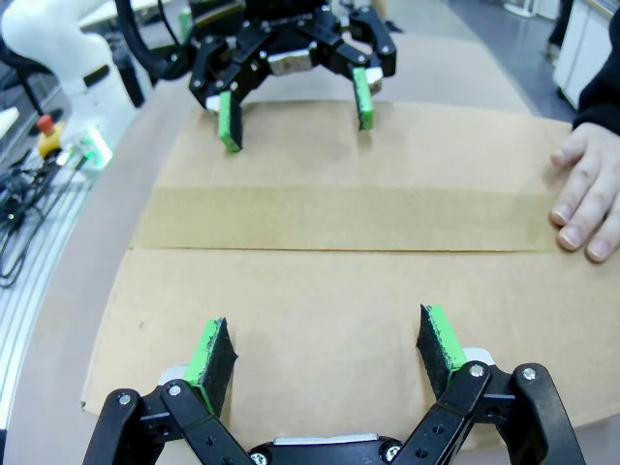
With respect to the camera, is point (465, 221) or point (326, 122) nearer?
point (465, 221)

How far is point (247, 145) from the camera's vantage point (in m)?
0.236

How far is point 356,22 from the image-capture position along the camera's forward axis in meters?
0.228

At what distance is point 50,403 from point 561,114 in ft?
8.265

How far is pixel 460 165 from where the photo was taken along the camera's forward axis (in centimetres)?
20.2

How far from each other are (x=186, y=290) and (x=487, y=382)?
133 mm

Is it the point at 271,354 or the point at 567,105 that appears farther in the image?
the point at 567,105

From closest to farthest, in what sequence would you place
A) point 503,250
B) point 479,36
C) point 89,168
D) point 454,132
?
point 503,250 → point 454,132 → point 89,168 → point 479,36

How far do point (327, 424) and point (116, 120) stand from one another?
0.657m

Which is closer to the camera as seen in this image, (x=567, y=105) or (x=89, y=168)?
(x=89, y=168)

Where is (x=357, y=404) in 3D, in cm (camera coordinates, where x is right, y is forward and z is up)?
(1.8, 12.5, -6.3)

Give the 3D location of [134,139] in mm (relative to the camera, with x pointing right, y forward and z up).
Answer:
(-244, 433, 139)

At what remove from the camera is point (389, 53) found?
0.211 meters

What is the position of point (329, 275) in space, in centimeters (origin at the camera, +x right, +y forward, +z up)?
(0.9, 16.1, -1.6)

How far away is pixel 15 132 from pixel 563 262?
10.700ft

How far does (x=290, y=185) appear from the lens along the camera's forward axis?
0.198 m

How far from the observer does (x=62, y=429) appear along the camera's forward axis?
0.214m

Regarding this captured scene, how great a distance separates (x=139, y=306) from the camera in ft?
0.508

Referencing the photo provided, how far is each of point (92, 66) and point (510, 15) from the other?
13.379ft

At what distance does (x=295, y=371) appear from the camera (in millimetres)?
134

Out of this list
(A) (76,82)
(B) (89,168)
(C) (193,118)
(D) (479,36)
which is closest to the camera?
(C) (193,118)

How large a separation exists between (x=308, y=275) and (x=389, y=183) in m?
0.075

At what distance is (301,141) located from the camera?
231mm
